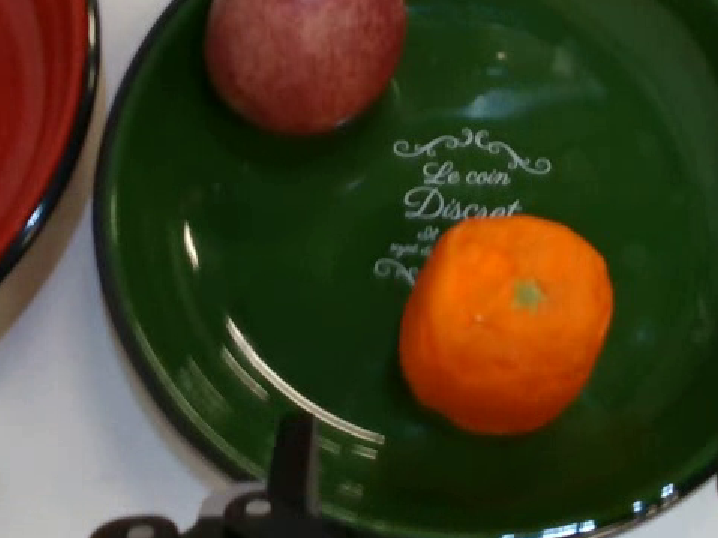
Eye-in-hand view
Tell me how far it is between the red fruit at [306, 27] and the green plate at [243, 292]. [millimeters] Leave out the unit. 88
What depth does the camera see the spot at [138, 312] at? [millimeters] Leave out the unit. 271
Find the depth of the orange at [505, 321]. [millimeters] Leave out the unit. 244
How far into the scene is the red fruit at [306, 27], counting from the camera? [millimeters] Leave out the unit. 269
Estimate, in the real 3D scene, the distance from the orange at [505, 321] to the spot at [667, 426]. [millimeters] Leave out the unit. 69
Along the viewing direction, how far away is the green plate at [243, 292]? [millimeters] Leave out the unit. 298
depth of the spot at [269, 519]
[millimeters] Leave out the unit. 126
